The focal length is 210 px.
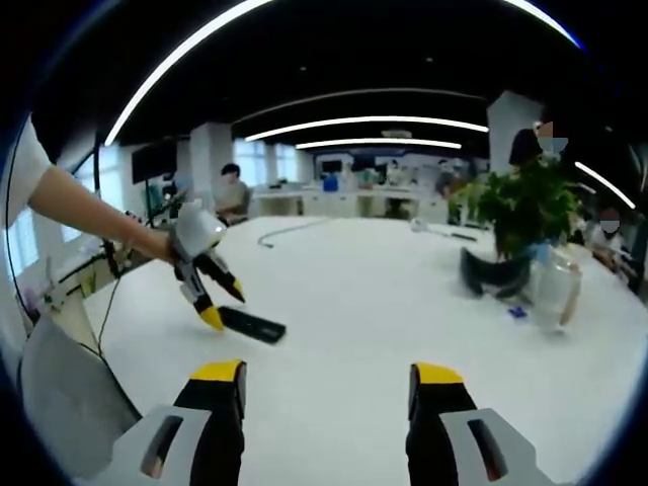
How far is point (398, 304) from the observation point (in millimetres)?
380

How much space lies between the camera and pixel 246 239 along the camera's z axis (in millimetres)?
843

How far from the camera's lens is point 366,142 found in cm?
438.3

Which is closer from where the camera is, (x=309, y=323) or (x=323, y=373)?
(x=323, y=373)

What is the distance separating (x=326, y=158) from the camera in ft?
15.560

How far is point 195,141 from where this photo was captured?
279.2 centimetres

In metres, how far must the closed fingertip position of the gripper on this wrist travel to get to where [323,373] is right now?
0.147

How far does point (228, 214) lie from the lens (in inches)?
85.88

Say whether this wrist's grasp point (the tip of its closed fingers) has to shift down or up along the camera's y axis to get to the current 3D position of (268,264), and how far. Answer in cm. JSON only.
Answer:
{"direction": "up", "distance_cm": 4.5}

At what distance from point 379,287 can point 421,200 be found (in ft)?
7.315

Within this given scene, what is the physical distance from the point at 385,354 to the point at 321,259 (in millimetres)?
371

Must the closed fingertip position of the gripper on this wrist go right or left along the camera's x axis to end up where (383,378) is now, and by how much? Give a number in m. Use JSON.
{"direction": "right", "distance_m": 0.060}

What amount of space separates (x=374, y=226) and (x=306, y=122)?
13.567 ft

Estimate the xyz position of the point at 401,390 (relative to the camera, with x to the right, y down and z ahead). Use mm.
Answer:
(89, 152, 209)

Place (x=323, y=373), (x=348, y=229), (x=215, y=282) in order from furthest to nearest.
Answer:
(x=348, y=229) > (x=215, y=282) > (x=323, y=373)

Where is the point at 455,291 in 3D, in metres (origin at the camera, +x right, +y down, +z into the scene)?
(0.278, 0.065, 0.399)

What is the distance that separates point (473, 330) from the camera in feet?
0.921

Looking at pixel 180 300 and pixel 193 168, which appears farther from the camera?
pixel 193 168

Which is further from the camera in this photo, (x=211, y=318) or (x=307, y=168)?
(x=307, y=168)

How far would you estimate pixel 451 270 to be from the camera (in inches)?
19.26

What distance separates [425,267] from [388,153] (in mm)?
4665

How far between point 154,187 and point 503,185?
2.158m

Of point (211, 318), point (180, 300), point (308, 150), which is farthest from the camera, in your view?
point (308, 150)

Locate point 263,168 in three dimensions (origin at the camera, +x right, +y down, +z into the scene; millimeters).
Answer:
(-1452, -2178, 4594)

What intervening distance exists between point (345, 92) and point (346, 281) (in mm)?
3534

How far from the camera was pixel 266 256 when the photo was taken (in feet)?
2.104

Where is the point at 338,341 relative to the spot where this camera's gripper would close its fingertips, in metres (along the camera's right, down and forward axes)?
(0.008, 0.063, 0.172)
